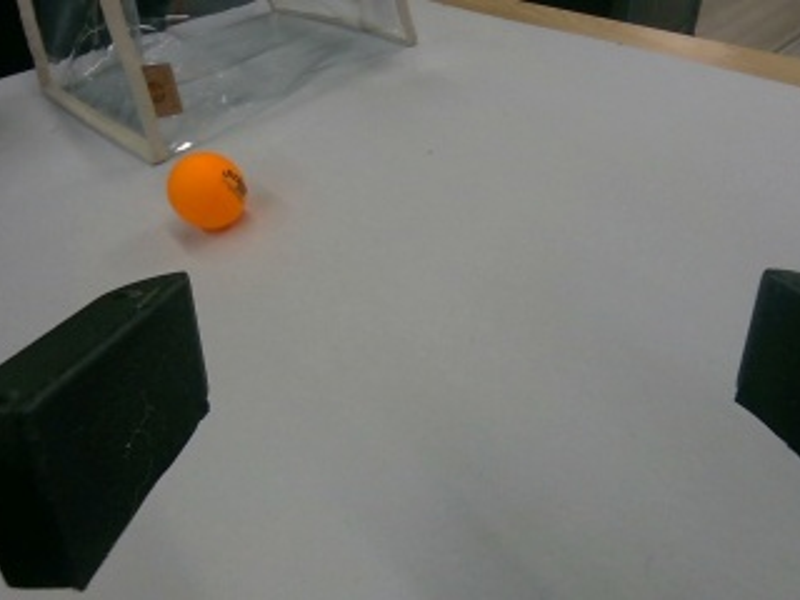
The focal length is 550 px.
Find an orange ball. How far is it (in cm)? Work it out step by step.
Pixel: (206, 181)
Edges: (168, 191), (246, 191)
Apparent size = 246 − 168 = 78 px
Physical size ≈ 3.8 cm
Depth = focal length × physical size ÷ apparent size = 550 × 3.8 ÷ 78 = 26.8 cm
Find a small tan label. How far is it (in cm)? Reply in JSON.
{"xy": [158, 71], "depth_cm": 33.7}
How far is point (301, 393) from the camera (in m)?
0.214
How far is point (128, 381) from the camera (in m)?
0.069
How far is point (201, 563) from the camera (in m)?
0.170
